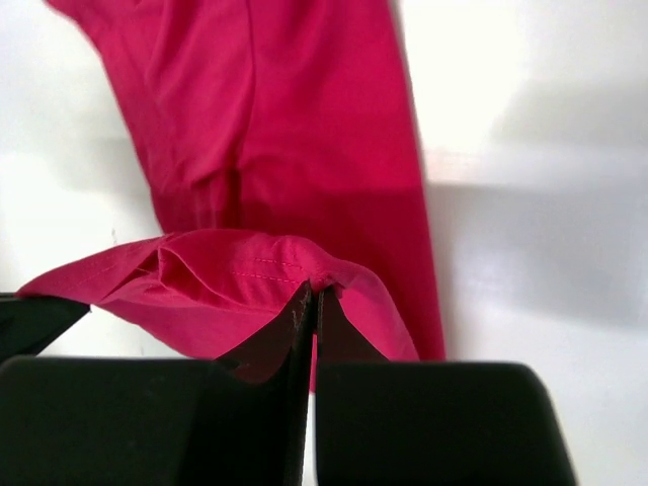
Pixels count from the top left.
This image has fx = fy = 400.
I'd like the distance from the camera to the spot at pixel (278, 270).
17 centimetres
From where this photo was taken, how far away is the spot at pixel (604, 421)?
21 centimetres
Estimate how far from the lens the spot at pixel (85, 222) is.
37 centimetres
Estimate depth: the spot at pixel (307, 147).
22 centimetres
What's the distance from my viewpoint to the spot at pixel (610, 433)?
21 centimetres
